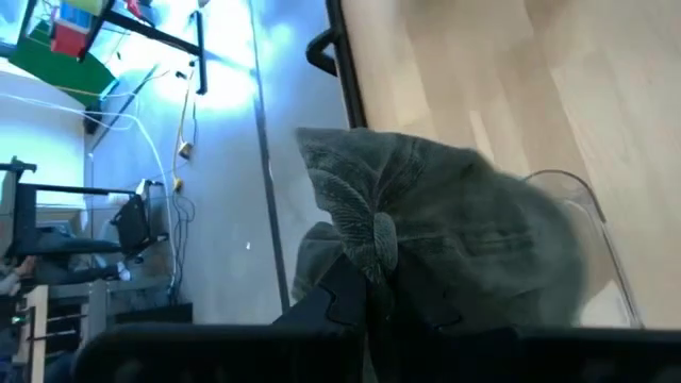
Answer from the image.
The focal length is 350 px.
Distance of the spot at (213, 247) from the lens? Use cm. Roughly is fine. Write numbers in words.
Two hundred thirty-eight centimetres
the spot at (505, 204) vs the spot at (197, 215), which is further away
The spot at (197, 215)
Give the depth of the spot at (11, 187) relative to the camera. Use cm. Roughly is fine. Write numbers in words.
Two hundred seventeen centimetres
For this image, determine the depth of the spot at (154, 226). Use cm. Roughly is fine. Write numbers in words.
Two hundred ninety-nine centimetres
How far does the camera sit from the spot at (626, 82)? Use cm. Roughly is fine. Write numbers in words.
Thirty-two centimetres
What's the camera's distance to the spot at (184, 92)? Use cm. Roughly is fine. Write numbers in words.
Two hundred seventy centimetres
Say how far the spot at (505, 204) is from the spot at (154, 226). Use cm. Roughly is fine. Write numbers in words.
Three hundred thirty-five centimetres
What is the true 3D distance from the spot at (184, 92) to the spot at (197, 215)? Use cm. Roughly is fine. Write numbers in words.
Ninety-nine centimetres
